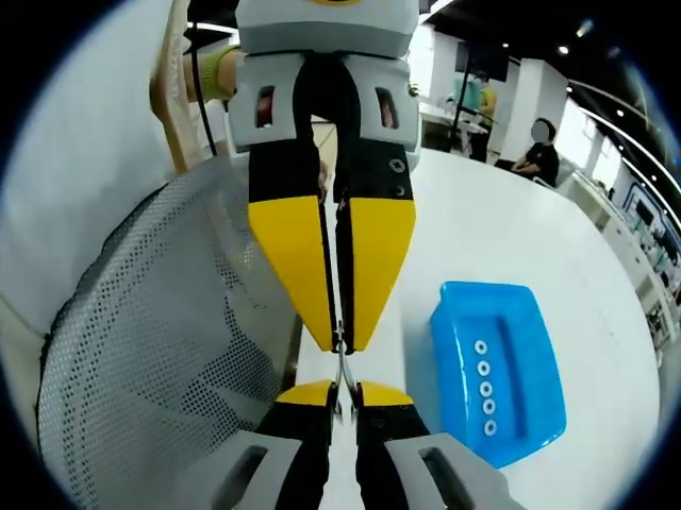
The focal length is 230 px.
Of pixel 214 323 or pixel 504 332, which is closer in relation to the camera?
pixel 214 323

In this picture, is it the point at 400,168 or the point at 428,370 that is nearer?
the point at 400,168

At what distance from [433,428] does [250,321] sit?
0.195 meters

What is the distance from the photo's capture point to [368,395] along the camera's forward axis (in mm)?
88

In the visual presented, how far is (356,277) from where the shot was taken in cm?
6.5

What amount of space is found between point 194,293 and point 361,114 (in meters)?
0.178

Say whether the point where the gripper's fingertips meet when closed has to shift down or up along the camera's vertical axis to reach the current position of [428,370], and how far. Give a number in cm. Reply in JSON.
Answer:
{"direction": "down", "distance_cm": 3.1}

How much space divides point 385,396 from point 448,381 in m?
0.104

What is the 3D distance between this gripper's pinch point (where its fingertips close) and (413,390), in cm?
8.7

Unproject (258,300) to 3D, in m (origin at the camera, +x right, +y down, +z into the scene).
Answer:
(-0.084, 0.028, 0.209)

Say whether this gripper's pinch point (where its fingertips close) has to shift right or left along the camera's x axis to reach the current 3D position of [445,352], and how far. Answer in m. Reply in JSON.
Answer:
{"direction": "right", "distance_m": 0.083}

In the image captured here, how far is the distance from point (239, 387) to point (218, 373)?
2.3 cm

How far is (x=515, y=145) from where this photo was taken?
2426mm

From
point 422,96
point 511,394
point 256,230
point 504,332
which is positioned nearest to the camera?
point 256,230

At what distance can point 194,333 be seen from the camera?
153mm

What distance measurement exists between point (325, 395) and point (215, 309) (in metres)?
0.140

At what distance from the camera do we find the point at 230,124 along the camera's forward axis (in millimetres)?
60

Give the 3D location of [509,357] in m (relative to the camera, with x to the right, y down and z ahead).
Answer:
(0.180, 0.094, 0.182)

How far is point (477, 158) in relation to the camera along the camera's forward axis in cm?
189.4

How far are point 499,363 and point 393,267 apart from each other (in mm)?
212

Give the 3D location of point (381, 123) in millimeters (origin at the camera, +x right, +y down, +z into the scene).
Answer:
(13, -52, 66)

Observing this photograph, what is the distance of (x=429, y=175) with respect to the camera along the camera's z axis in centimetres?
46.4

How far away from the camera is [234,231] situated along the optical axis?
0.194 m

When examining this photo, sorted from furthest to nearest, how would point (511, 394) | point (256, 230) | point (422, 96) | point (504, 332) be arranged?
point (422, 96)
point (504, 332)
point (511, 394)
point (256, 230)

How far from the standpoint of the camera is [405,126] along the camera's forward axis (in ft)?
0.218

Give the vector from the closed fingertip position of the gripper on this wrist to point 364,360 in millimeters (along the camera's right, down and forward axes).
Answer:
(15, 19, 66)

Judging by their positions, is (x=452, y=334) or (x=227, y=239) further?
(x=227, y=239)
